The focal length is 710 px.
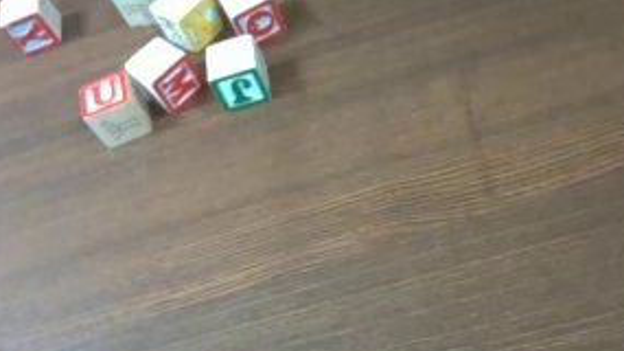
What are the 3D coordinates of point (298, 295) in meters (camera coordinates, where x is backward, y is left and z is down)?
(-0.364, 0.006, 0.061)

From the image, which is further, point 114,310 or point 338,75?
point 338,75

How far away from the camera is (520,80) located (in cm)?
39.9

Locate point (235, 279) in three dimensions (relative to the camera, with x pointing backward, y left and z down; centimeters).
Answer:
(-38.2, 3.9, 5.5)

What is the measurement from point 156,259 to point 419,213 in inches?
5.84

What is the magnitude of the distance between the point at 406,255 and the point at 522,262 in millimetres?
58

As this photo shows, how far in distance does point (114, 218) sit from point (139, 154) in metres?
0.046

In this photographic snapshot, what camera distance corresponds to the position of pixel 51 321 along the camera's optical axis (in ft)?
1.321

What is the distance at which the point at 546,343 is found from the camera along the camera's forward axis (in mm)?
309

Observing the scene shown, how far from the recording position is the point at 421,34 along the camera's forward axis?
1.456 feet

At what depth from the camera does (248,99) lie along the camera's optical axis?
449 mm

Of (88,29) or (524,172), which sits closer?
(524,172)

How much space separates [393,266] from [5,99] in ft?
1.049

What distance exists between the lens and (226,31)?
48.9cm

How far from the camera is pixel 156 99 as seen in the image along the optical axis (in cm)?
45.9

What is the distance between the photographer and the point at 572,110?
14.82 inches

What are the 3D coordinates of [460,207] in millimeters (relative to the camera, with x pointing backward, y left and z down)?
(-364, -78, 17)

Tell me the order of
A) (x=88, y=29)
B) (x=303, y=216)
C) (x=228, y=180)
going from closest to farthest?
(x=303, y=216), (x=228, y=180), (x=88, y=29)

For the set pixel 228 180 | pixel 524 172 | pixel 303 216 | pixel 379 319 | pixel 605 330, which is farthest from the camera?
pixel 228 180

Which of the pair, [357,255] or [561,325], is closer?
[561,325]

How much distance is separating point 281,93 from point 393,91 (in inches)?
2.82

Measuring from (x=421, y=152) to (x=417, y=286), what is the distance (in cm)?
8.2

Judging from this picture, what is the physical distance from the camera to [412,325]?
0.335m
